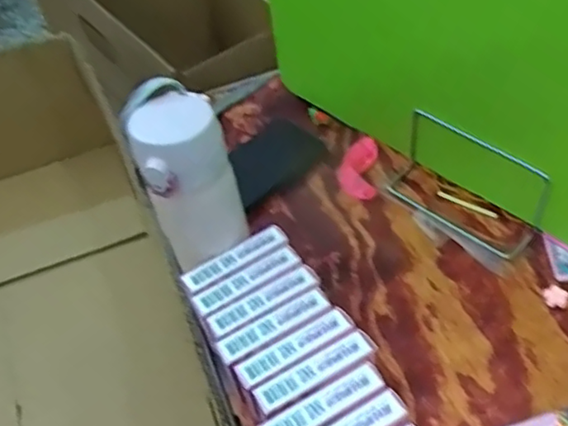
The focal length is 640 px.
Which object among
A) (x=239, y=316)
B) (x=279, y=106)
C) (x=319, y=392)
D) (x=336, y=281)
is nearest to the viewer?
(x=319, y=392)

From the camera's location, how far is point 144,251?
90.9cm

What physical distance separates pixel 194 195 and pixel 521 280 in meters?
0.294

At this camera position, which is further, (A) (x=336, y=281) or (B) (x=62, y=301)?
(B) (x=62, y=301)

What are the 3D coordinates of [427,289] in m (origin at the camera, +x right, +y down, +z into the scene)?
(0.129, 0.069, 0.567)

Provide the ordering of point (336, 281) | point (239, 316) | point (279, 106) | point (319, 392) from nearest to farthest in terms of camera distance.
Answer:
1. point (319, 392)
2. point (239, 316)
3. point (336, 281)
4. point (279, 106)

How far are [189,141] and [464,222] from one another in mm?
287

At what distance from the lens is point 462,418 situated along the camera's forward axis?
0.482 m

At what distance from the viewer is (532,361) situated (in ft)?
1.673

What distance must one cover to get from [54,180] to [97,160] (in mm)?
94

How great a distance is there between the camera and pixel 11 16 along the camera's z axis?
2.165 metres

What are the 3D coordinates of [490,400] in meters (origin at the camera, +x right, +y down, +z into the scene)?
(0.163, 0.148, 0.490)

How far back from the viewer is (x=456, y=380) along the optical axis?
0.503 metres

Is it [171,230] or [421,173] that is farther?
[421,173]

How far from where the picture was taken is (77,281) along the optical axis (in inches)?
35.65

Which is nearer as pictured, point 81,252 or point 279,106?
point 279,106

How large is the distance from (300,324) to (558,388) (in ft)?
0.699

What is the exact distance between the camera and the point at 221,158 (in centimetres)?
48.7

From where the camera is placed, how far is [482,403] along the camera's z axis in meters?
0.489

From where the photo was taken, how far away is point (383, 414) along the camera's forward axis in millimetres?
428

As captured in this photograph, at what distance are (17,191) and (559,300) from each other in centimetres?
81.0

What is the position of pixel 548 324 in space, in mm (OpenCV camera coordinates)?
(225, 94, 526)

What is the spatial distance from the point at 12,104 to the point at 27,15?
1355 millimetres
